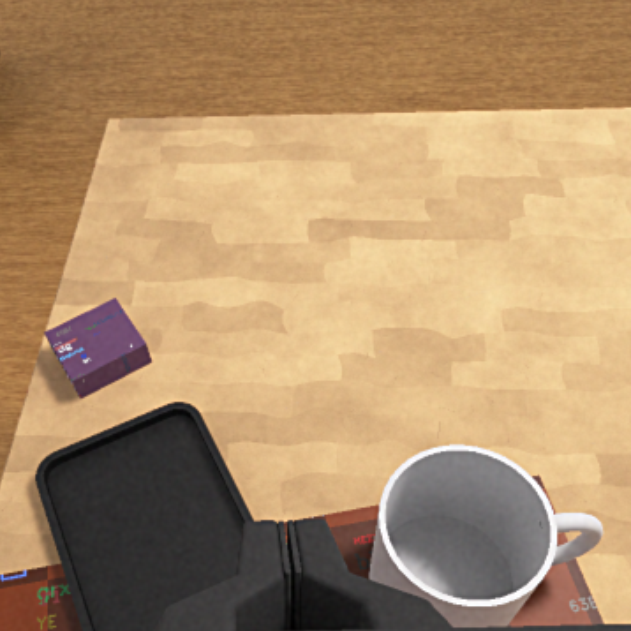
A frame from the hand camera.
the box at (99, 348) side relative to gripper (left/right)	Left.
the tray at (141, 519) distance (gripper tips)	0.332 m.
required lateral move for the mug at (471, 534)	Right.
